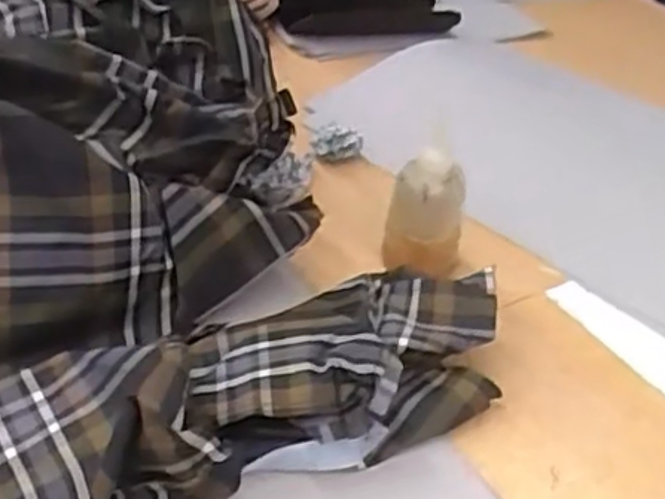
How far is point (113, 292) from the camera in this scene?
60.0 centimetres

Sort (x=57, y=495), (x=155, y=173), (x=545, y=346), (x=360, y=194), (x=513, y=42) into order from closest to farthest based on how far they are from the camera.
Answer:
(x=57, y=495) → (x=155, y=173) → (x=545, y=346) → (x=360, y=194) → (x=513, y=42)

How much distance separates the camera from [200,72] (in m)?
0.701

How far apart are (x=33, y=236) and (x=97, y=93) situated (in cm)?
10.8

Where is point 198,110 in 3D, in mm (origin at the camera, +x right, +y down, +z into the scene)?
(-97, -100, 616)

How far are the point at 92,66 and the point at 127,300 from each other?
167 millimetres

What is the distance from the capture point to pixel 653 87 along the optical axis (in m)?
1.164

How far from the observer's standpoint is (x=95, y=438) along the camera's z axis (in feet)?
1.715

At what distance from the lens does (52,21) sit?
636 mm

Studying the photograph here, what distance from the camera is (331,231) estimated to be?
77.9 centimetres

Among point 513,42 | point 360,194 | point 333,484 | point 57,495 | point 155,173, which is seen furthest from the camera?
point 513,42

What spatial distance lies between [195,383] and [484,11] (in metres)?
0.783

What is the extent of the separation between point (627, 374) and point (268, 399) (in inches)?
11.63

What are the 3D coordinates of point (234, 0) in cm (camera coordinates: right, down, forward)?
(-8.8, -22.1, 75.6)

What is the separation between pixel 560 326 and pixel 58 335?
394 mm

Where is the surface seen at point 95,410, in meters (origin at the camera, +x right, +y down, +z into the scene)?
(-0.145, 0.098, 0.530)

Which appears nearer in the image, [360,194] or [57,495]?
[57,495]

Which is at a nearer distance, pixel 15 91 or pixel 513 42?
pixel 15 91

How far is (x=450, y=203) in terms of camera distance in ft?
2.251

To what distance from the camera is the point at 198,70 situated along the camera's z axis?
0.700m

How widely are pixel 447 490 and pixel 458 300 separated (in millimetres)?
143

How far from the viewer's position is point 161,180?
24.37 inches

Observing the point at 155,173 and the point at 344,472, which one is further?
the point at 155,173
